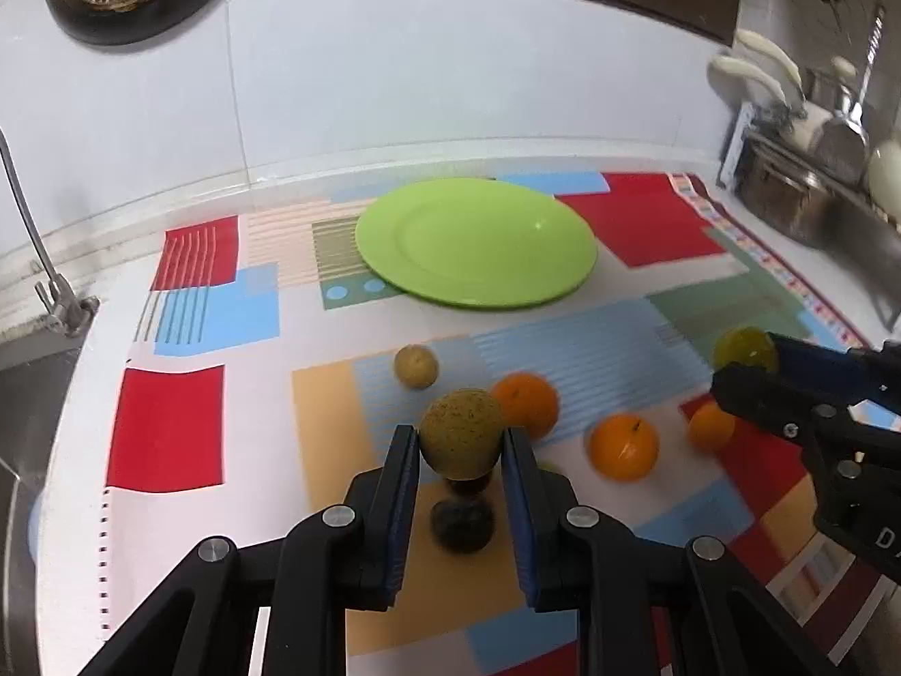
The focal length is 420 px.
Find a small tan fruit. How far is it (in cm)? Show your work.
Position in the image: (415, 366)
Edges: (393, 367), (439, 367)
Span in the image = 439 - 393 = 46 px
Real span ≈ 2.8 cm
Depth = focal length · real span / span in the image = 420 · 2.8 / 46 = 25.6 cm
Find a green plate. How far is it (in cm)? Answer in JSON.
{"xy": [410, 272], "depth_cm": 32.5}
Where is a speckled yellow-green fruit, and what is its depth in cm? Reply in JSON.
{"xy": [462, 432], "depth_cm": 11.6}
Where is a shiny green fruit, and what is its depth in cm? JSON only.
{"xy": [741, 347], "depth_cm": 12.3}
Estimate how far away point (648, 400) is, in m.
0.262
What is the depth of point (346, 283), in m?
0.334
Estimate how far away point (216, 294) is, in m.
0.317
